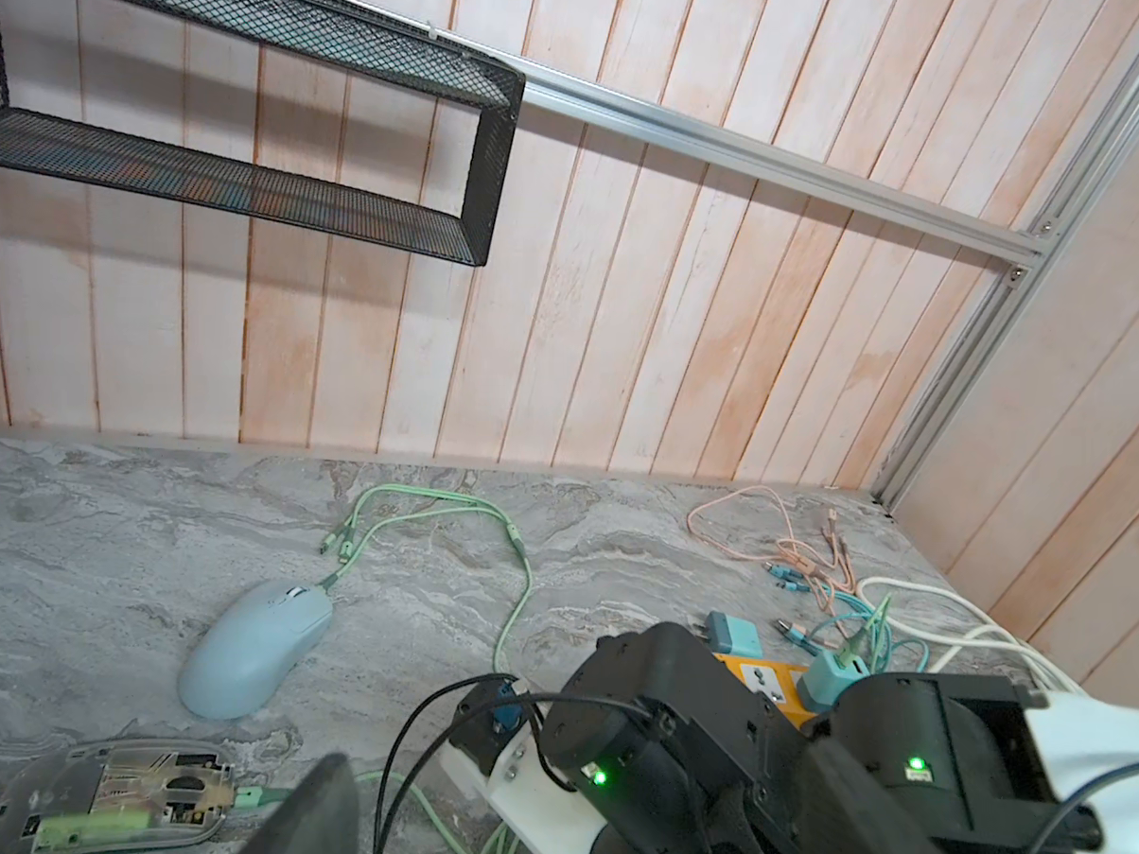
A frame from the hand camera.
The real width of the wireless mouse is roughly 5.5cm.
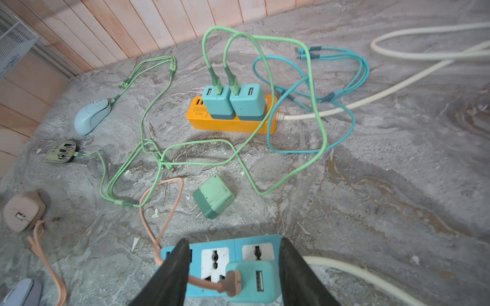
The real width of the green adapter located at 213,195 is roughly 4.6cm.
